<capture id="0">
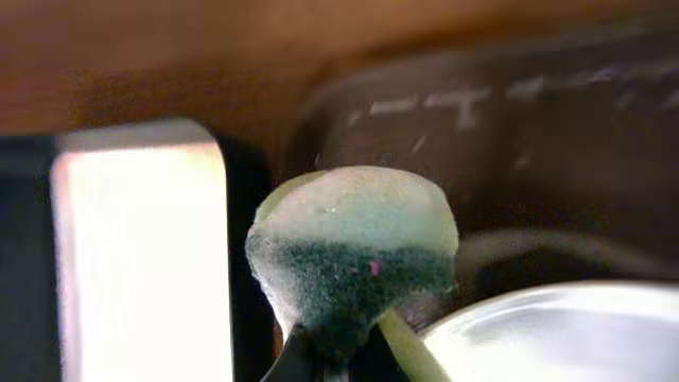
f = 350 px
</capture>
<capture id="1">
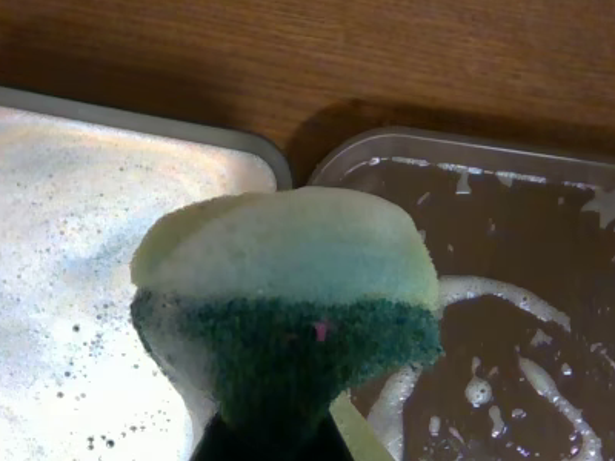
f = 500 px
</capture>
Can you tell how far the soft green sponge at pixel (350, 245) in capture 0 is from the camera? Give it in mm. 75 mm
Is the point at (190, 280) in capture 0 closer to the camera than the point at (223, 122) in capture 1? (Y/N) Y
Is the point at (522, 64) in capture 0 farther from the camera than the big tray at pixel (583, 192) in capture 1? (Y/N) N
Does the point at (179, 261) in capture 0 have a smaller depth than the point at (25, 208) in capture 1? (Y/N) Y
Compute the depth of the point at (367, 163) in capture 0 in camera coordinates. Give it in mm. 148 mm
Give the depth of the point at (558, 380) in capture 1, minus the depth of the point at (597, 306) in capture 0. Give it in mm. 161 mm
